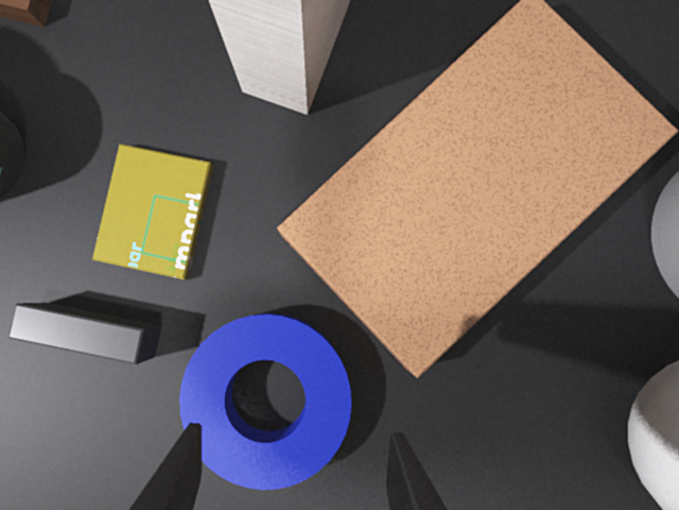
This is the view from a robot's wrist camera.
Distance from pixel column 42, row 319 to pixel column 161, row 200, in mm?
66 mm

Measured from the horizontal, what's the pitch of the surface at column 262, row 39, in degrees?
90°

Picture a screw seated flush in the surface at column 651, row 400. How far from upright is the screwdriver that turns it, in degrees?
89°

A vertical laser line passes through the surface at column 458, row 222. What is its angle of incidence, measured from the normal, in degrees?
0°

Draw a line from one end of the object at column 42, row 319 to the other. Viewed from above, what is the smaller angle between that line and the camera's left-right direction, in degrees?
11°

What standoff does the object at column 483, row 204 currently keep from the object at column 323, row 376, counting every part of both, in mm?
16 mm

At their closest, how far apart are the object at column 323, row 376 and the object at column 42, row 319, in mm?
18 mm

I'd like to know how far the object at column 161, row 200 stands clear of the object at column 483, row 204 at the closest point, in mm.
35 mm

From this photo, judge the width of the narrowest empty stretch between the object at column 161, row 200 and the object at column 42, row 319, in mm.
21 mm

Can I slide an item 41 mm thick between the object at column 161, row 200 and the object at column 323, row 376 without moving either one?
No

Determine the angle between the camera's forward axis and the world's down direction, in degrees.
5°

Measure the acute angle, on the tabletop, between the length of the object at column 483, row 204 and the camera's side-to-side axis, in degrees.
43°

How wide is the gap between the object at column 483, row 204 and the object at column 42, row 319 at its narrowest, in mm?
64 mm

